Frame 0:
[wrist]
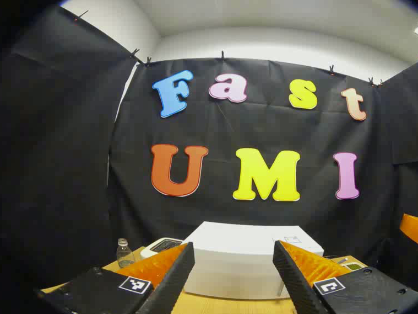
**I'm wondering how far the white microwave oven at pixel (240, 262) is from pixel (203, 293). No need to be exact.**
19 cm.

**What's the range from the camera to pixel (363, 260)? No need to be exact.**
55 cm.

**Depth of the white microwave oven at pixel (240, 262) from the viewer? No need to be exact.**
36 cm.

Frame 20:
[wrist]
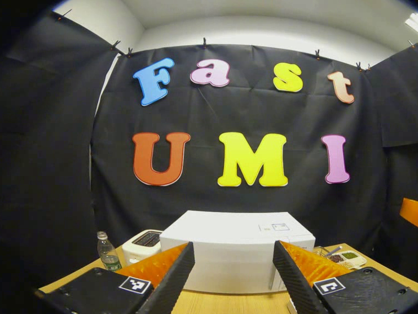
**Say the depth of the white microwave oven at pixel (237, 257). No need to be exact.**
35 cm.

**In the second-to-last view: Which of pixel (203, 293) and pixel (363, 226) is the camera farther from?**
Pixel (363, 226).

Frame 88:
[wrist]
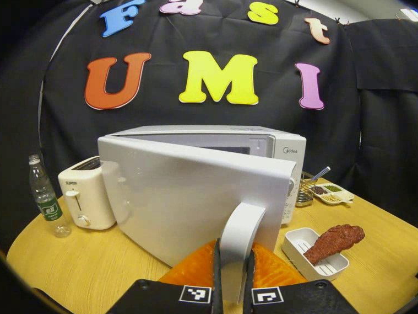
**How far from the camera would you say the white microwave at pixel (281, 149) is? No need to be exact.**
29 cm.

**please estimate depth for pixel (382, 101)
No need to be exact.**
55 cm.

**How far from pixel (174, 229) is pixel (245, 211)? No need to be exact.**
11 cm.

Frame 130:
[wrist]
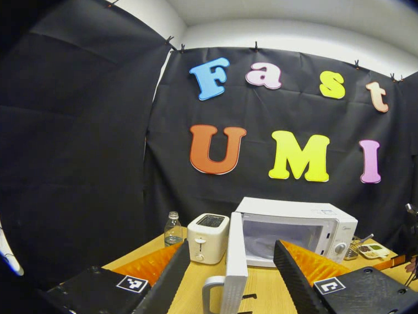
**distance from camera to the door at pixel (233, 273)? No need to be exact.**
17 cm.

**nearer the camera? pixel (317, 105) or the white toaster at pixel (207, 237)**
The white toaster at pixel (207, 237).

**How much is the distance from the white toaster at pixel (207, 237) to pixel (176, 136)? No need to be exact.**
63 cm.

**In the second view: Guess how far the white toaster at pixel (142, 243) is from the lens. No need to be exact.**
46 cm.

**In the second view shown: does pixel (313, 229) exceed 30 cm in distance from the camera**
Yes.

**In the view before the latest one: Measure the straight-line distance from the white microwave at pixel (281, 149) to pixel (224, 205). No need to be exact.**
20 cm.

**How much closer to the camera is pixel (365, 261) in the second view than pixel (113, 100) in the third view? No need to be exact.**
29 cm.

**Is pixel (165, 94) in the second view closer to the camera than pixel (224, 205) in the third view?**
No.

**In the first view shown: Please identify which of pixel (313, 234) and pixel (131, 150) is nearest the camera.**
Pixel (313, 234).

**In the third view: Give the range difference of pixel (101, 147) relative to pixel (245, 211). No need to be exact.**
14 cm.

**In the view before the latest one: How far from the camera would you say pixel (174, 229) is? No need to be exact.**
18 cm.

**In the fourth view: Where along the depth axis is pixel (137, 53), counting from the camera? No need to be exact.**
79 cm.

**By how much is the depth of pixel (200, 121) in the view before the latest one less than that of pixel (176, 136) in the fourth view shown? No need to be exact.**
24 cm.

